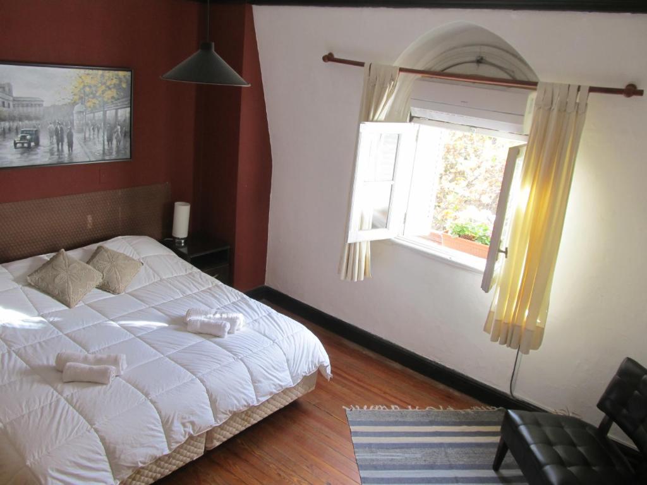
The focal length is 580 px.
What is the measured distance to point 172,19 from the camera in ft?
14.4

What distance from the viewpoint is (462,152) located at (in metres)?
4.09

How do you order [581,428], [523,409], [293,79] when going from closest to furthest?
1. [581,428]
2. [523,409]
3. [293,79]

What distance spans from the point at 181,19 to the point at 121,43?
1.80ft

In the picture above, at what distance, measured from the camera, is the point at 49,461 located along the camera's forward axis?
2400 mm

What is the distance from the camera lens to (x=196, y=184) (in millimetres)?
5000

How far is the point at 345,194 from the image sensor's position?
4477mm

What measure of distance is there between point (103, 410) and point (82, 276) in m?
1.29

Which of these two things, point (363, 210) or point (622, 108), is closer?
point (622, 108)

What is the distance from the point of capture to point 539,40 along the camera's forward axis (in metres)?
3.20

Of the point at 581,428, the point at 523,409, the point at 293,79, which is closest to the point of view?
the point at 581,428

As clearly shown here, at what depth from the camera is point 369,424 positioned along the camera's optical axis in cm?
362

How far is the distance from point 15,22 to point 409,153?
270 cm

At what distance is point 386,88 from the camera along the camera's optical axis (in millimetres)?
3787

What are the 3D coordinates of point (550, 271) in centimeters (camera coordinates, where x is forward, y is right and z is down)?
(332, 131, 17)

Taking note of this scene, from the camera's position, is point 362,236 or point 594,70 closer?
point 594,70

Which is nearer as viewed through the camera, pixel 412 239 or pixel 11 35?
pixel 11 35

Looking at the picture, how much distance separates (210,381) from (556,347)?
83.4 inches

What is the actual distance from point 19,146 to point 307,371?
2385 mm

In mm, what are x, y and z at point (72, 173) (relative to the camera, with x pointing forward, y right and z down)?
(4141, -1808, -493)

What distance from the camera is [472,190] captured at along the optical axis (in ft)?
13.5

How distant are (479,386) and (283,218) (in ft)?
7.00

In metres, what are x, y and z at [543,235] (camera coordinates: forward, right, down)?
(3.29, 1.25, -0.04)
